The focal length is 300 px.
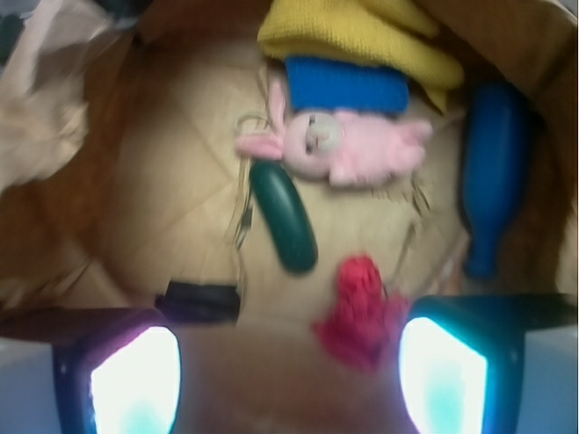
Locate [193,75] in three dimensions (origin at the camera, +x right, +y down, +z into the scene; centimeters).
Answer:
(-5.3, -9.4, 18.8)

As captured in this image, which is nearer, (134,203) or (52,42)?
(52,42)

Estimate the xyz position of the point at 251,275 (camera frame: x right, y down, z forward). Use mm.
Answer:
(-14, 33, 185)

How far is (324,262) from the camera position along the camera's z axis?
0.184 meters

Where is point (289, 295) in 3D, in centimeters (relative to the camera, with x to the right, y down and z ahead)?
(0.9, 4.6, 18.4)

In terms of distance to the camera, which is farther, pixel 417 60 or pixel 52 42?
pixel 417 60

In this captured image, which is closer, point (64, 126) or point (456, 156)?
point (64, 126)

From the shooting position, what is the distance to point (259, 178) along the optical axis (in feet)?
0.574

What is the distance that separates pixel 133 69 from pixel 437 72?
18.2 cm

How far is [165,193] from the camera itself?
0.613 feet

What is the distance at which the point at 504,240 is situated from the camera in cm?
16.1

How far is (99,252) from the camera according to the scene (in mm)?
185

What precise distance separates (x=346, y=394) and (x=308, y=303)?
63 millimetres

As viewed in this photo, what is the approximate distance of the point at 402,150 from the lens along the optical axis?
0.157m

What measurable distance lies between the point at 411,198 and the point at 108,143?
0.190m

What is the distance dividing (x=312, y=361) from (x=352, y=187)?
0.363ft

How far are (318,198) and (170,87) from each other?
11.9cm

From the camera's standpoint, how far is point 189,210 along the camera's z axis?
187 mm

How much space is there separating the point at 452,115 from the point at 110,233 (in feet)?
0.742

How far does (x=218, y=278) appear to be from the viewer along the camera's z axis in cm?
18.6

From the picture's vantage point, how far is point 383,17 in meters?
0.151
